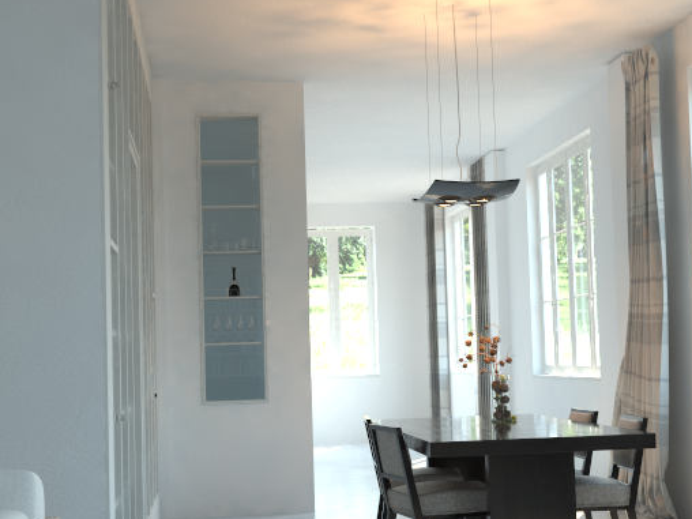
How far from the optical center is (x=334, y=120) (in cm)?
1070

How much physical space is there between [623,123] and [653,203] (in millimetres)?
949

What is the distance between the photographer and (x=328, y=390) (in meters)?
16.2

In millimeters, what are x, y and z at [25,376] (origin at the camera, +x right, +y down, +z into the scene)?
(-1143, 418, 4324)

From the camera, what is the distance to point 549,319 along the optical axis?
11.3m

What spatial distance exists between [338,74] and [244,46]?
1.05 metres

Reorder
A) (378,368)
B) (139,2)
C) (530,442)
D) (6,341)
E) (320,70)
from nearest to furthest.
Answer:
(6,341) → (530,442) → (139,2) → (320,70) → (378,368)

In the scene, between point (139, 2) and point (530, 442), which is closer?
point (530, 442)

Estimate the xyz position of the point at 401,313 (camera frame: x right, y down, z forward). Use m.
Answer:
(0.75, 0.74, 16.39)

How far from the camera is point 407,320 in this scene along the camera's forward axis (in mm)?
16379

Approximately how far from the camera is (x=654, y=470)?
7778 millimetres

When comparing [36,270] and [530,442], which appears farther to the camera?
[530,442]

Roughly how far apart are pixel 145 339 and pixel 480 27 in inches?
115

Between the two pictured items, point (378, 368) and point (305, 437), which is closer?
point (305, 437)

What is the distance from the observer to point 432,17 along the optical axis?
24.7 feet

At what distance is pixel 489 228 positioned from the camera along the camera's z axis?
12617 millimetres

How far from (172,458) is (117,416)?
13.2 ft

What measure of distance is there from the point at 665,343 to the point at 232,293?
3.19 m

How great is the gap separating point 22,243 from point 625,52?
5.42m

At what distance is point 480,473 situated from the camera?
747 cm

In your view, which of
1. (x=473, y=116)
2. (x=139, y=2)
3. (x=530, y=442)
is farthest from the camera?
(x=473, y=116)

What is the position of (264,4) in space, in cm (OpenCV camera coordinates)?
(-48, -151, 718)

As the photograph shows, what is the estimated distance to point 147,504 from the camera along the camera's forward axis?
23.6 ft
